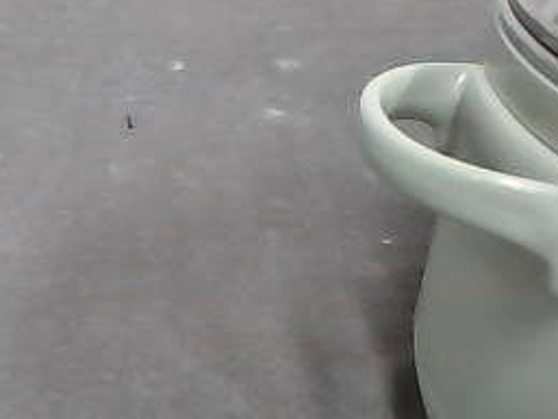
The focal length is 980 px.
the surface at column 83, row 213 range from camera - 428 mm
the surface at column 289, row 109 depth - 540 mm
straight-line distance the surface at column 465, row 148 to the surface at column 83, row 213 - 222 mm
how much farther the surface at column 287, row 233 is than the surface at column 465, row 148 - 174 mm
